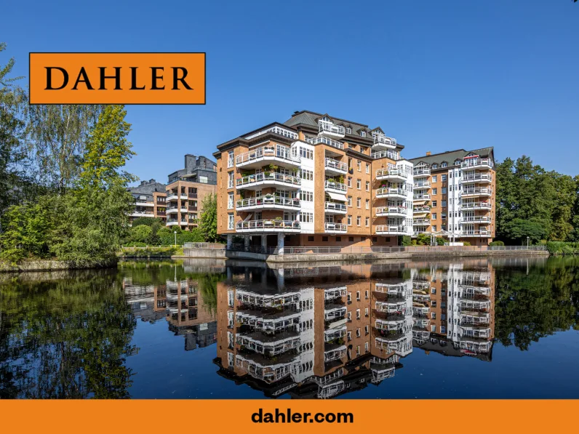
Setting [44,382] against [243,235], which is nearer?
[44,382]

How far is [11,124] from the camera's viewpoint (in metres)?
32.7

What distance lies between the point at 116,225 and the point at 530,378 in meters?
33.8

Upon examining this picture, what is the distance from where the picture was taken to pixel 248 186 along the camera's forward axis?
136ft

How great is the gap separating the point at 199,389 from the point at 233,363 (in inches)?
56.7

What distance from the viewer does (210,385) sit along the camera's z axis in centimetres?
705

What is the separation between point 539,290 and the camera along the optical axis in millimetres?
19749

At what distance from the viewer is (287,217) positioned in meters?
42.6

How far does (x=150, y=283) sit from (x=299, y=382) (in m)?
18.7

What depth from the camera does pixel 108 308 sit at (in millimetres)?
14715

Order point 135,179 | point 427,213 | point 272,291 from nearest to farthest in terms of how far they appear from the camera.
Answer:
point 272,291 < point 135,179 < point 427,213

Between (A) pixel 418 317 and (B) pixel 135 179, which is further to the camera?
(B) pixel 135 179

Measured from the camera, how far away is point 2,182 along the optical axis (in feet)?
105

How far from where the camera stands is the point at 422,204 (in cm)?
7460

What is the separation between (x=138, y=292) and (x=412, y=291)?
15344 mm

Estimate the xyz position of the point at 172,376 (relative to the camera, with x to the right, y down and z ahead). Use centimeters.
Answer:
(-260, 357, 761)

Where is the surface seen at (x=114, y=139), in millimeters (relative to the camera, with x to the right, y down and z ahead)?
(-18069, -7995, 35441)

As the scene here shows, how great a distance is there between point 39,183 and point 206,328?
34128mm

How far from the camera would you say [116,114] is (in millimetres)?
35403

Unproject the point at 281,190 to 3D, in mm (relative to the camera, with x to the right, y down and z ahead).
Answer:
(-1007, -3315, 42355)

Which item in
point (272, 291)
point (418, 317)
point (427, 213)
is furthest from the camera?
point (427, 213)

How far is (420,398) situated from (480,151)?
254 ft

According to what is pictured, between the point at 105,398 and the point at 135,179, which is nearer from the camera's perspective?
the point at 105,398
